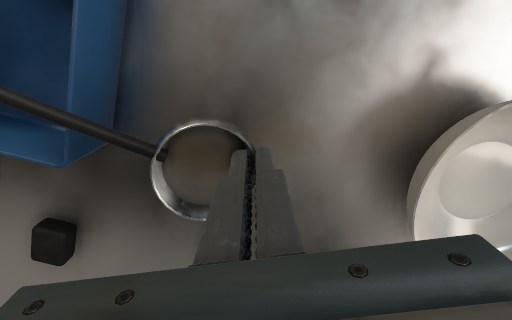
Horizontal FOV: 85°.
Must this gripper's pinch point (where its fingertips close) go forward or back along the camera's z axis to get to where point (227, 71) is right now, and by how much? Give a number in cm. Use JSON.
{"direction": "forward", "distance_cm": 8.2}

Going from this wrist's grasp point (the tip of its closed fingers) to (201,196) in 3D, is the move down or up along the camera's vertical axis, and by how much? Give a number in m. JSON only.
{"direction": "down", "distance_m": 0.027}

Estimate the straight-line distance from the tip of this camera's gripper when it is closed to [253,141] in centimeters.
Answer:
10.9

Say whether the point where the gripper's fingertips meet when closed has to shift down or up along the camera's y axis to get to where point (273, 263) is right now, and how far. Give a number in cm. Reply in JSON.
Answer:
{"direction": "down", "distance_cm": 2.5}

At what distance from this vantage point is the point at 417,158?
1.051 feet

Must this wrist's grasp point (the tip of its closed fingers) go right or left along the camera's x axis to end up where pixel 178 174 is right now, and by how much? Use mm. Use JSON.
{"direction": "left", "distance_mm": 58}

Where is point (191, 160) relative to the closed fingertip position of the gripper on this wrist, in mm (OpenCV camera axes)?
(-47, -2, 5)

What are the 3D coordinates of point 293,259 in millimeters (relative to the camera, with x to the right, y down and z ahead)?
(10, 27, 75)

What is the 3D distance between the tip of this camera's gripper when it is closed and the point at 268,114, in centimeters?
11.0

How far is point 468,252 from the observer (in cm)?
6.9

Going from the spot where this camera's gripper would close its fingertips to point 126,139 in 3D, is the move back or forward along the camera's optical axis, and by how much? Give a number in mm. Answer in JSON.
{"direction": "back", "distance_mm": 25}

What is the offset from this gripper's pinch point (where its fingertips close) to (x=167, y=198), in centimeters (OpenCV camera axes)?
(-6.5, 2.7, 0.4)

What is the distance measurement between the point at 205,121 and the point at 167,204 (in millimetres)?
67

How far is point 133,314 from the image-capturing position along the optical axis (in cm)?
6.6

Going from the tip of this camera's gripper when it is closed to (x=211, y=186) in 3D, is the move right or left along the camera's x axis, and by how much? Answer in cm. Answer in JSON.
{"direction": "left", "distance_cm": 3.4}

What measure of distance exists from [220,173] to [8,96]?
0.137m

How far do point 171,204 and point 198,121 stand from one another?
0.225 feet

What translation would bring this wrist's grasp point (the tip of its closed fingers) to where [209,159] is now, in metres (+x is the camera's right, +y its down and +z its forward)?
(-0.034, -0.003, 0.007)

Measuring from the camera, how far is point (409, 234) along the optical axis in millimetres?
354

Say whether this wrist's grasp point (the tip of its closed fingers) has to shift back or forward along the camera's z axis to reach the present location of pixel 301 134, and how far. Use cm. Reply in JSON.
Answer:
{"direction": "forward", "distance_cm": 10.3}
